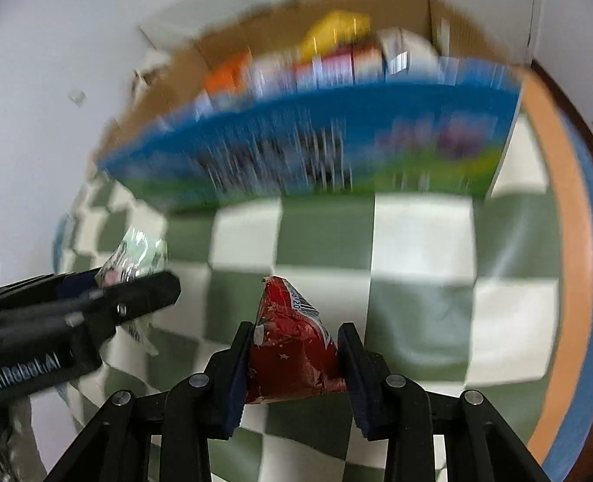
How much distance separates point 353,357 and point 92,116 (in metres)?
1.365

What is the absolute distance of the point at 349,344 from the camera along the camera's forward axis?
0.302ft

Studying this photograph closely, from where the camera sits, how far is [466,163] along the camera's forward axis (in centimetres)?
15.3

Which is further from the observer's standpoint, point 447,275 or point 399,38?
point 399,38

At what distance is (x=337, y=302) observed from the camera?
0.192m

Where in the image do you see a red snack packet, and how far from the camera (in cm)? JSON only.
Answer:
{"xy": [293, 352], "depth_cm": 8.8}

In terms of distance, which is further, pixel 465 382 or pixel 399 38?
pixel 399 38

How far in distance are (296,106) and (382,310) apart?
0.145 meters

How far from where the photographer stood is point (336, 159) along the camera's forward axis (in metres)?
0.183

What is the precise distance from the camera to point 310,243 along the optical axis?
0.215 metres

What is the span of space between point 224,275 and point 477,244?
0.214 meters

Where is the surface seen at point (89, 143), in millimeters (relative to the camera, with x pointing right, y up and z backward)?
(-897, 447, -859)

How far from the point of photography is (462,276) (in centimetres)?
16.4

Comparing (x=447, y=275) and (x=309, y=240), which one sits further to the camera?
(x=309, y=240)

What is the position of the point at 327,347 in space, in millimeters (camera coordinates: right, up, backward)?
(12, -39, -94)

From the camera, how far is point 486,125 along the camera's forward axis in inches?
4.66

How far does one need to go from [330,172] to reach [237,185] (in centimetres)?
8.4

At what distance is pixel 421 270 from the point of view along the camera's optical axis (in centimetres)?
17.7
